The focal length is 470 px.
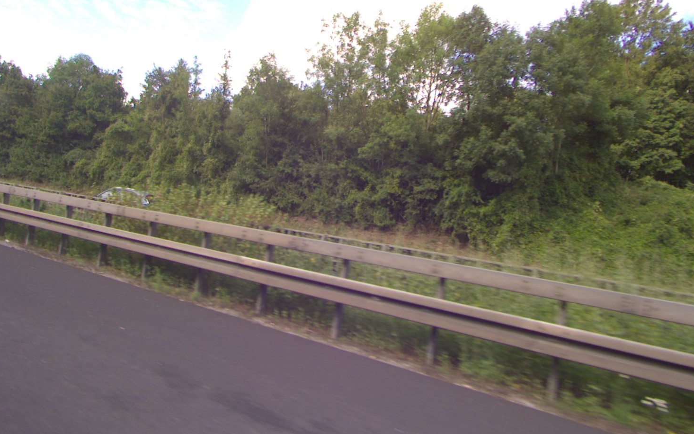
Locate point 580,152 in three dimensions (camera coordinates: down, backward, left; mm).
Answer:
(-3461, -26853, -13022)

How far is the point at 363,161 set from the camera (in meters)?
29.2

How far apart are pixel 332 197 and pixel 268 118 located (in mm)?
8573

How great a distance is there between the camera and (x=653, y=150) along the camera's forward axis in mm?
34224

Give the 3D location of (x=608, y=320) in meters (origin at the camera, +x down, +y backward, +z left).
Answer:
(1.40, -6.85, -3.70)

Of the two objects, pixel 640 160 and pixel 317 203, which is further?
pixel 640 160

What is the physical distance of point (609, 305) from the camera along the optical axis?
4.80m

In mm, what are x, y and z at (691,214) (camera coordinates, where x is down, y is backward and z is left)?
(-132, -24532, -17343)

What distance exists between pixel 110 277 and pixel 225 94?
1237 inches

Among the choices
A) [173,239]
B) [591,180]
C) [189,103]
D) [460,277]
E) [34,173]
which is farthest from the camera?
[34,173]

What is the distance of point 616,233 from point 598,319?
2124 centimetres

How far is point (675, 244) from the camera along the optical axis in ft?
73.8

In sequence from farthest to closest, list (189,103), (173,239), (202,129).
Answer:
(189,103) > (202,129) > (173,239)

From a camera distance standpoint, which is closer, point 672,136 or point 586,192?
point 586,192

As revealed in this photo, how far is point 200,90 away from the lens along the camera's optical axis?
136ft

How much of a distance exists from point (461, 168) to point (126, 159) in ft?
98.8

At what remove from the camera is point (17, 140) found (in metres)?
47.4

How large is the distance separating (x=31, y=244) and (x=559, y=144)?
2540cm

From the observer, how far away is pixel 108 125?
150 ft

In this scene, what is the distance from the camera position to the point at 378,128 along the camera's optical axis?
28128mm

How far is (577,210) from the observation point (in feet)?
85.3

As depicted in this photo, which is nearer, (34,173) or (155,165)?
(155,165)

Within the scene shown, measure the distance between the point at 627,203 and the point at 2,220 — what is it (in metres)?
29.5
